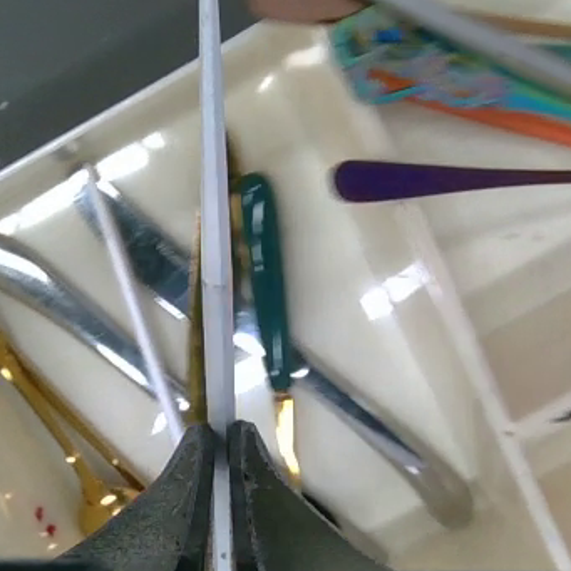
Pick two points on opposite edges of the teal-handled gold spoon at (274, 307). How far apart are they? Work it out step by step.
True span ≈ 10.4 cm
Endpoints: (251, 173), (294, 425)
Apparent span = √((294 − 251)² + (425 − 173)²) = 256 px
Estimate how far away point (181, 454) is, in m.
0.124
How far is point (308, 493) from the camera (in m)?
0.290
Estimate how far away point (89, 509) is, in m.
0.269
